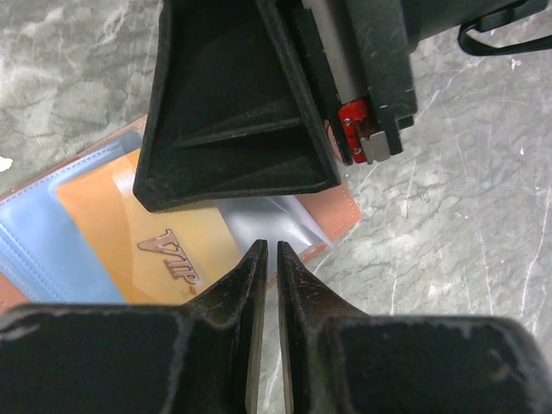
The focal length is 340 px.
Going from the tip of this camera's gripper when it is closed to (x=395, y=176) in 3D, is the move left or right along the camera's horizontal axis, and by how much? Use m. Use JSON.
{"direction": "right", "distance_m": 0.075}

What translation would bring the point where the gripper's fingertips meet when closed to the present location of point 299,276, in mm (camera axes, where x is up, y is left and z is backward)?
(-2, -6, 43)

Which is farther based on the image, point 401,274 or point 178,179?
point 401,274

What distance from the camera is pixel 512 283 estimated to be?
0.27 metres

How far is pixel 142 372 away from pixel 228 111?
0.282 ft

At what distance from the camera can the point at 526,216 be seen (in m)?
0.27

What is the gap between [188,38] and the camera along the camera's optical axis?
0.09m

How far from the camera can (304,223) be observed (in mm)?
163

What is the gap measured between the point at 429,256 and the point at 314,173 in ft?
0.53

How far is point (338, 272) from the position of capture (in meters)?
0.20

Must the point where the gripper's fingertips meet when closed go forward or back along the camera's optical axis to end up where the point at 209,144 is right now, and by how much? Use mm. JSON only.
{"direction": "back", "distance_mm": 38}

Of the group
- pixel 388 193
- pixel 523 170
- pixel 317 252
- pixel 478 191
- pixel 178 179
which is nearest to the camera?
pixel 178 179

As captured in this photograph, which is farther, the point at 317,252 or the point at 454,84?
the point at 454,84

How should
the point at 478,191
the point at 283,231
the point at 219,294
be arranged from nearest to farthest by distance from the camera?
1. the point at 219,294
2. the point at 283,231
3. the point at 478,191

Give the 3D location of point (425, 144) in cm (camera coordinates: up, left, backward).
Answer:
(4.3, -10.0, -22.3)

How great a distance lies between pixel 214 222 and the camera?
151 mm

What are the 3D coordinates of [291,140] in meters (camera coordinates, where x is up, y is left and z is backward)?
(0.022, -0.005, -0.108)

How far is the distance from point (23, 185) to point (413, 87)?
0.489 ft

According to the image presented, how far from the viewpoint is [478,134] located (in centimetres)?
24.3

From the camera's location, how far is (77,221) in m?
0.13

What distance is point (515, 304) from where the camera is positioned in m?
0.27

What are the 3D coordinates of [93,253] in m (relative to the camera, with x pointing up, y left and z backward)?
(-0.018, 0.075, -0.139)

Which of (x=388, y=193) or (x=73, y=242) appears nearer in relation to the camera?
(x=73, y=242)

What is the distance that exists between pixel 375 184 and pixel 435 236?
6.3cm

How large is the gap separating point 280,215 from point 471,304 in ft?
0.60

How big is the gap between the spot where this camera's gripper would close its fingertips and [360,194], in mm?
79

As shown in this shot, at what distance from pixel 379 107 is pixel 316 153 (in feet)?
0.09
